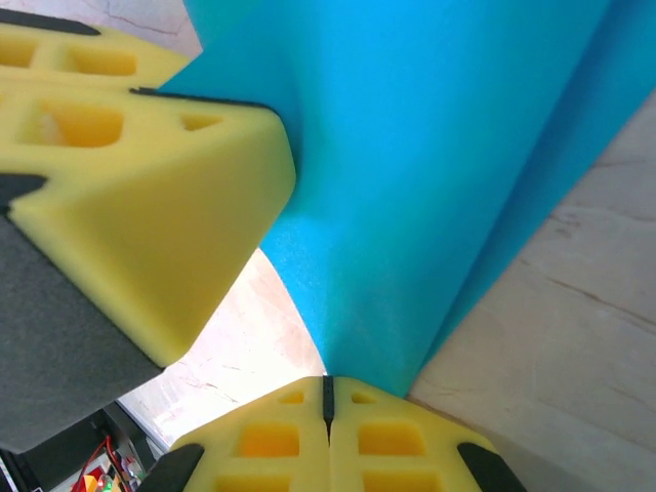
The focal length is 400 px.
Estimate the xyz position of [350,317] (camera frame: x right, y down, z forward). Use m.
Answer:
(0.005, 0.014, 0.079)

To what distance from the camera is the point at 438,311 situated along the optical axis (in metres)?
0.06

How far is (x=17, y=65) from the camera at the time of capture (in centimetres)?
6.3

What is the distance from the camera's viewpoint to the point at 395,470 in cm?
5.6

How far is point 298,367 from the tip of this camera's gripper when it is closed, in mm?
14

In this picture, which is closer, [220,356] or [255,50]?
[255,50]

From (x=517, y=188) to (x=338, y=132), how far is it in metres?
0.03

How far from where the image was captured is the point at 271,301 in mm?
100

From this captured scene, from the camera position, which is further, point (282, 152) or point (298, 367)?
point (298, 367)

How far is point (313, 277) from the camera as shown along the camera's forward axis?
0.267 feet

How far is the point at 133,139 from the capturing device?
1.93 inches

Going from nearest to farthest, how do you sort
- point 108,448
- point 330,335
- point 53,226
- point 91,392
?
point 53,226 < point 91,392 < point 330,335 < point 108,448

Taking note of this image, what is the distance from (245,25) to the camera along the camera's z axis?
0.202ft

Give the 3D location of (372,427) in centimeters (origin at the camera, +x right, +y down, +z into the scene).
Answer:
(0.9, 3.1, 6.9)

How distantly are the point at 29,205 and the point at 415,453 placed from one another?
65 millimetres

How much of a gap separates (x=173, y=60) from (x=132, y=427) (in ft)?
1.06

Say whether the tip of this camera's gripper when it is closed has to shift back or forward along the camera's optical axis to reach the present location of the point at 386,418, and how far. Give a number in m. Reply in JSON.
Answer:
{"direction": "back", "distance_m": 0.023}

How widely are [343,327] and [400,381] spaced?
0.01 metres

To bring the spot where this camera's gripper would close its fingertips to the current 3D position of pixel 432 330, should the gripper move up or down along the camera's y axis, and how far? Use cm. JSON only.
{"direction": "up", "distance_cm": 2.1}

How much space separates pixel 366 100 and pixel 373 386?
5.7 cm

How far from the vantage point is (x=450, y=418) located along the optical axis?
0.241 ft

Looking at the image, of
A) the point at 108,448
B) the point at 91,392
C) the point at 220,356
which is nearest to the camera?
the point at 91,392

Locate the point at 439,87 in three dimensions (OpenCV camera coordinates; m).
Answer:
(0.014, -0.019, 0.049)

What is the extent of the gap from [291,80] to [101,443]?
39.6 centimetres

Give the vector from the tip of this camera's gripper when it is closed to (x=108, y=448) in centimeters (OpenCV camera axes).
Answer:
(-19.2, 14.3, 26.1)

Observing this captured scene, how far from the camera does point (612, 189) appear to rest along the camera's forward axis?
43 millimetres

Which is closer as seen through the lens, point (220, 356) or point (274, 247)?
point (274, 247)
